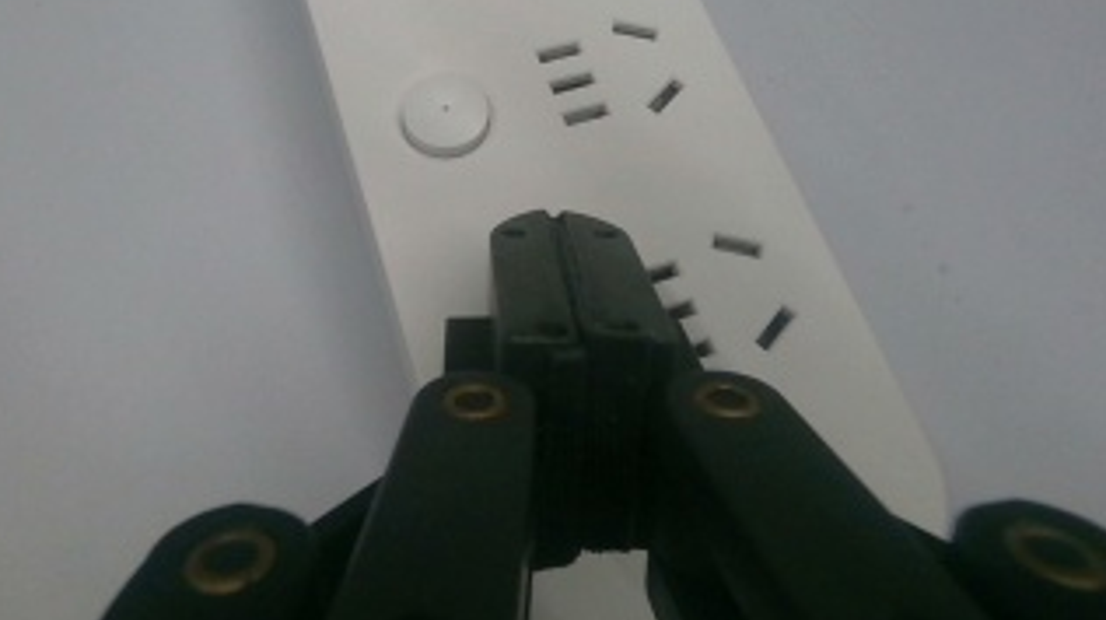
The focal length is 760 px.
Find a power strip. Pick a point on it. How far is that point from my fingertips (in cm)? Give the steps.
Where the fingertips would meet: pixel (528, 275), depth ≈ 11.2 cm
Power strip: pixel (537, 85), depth ≈ 12.6 cm
Forward = object depth - fingertip depth = 12.6 - 11.2 = 1.4 cm
Right of the fingertips ≈ 0.3 cm
Down from the fingertips ≈ -3.1 cm
Straight-line distance = √(forward² + right² + down²) = √(1.4² + 0.3² + (-3.1)²) = 3.4 cm
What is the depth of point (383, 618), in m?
0.049
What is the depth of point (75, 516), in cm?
12.8
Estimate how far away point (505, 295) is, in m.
0.082
